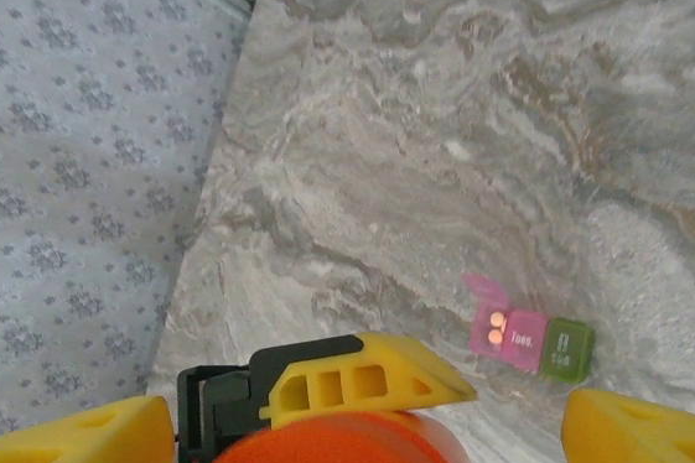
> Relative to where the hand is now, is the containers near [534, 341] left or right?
Right.
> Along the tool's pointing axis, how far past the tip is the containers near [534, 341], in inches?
8.1 inches.
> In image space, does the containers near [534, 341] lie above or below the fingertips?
Above.
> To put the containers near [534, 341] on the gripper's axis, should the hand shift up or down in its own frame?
Down.
